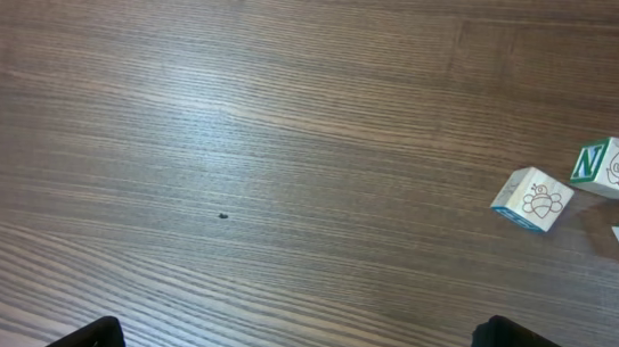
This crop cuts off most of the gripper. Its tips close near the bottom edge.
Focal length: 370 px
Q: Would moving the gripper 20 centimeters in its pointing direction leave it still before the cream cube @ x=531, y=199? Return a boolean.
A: False
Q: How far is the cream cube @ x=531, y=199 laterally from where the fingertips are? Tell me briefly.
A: 14.0 centimeters right, more or less.
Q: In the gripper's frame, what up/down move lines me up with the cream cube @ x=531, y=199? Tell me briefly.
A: Move 2.4 centimeters down.
